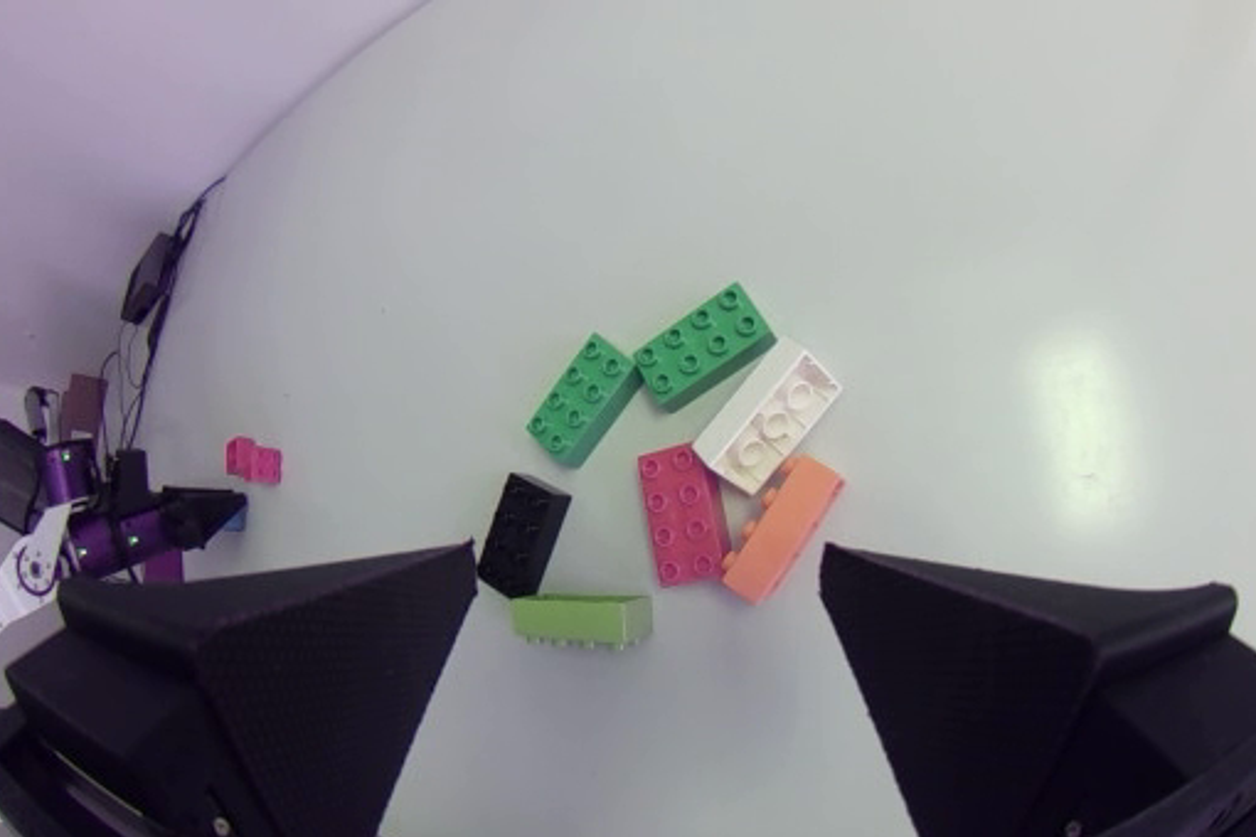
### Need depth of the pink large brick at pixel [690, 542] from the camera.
about 24.3 centimetres

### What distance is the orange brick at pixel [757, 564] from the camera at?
about 21.8 centimetres

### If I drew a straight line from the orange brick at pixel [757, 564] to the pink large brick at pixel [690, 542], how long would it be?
about 3.6 centimetres

